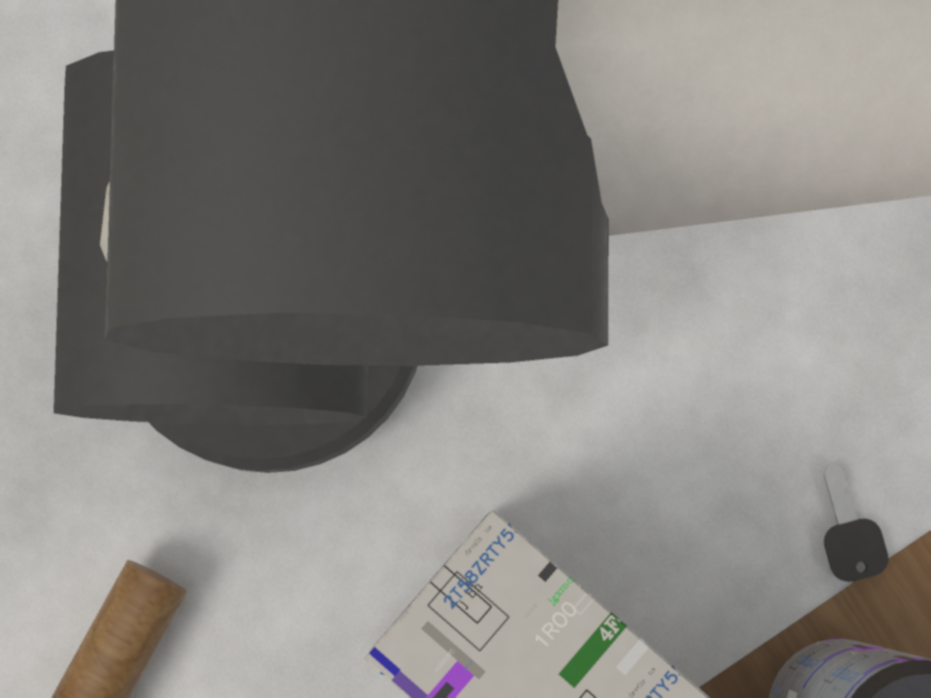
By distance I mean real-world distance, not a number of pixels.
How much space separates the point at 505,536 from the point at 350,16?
1.117 feet

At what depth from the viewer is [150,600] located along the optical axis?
685 millimetres

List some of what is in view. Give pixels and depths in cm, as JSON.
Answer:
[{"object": "key", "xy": [851, 535], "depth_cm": 71.0}]

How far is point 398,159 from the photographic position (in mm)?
297

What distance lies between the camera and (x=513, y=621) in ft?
2.021

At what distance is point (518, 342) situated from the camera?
334mm

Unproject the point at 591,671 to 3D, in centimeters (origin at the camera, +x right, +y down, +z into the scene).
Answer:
(4.0, 10.4, 61.5)

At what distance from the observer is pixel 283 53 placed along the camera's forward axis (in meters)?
0.298

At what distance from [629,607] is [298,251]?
1.439 feet

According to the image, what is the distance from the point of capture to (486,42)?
0.999ft

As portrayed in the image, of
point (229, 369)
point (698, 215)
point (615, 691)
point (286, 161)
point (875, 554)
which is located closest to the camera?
point (286, 161)

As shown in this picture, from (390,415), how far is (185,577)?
3.81 inches

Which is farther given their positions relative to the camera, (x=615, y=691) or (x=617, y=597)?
(x=617, y=597)

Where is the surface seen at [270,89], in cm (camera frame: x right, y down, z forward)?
(-3.0, -4.0, 29.9)

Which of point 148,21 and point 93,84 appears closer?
point 148,21

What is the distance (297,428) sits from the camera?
2.235ft

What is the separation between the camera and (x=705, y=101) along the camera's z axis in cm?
32.4

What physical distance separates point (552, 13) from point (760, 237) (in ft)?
1.385
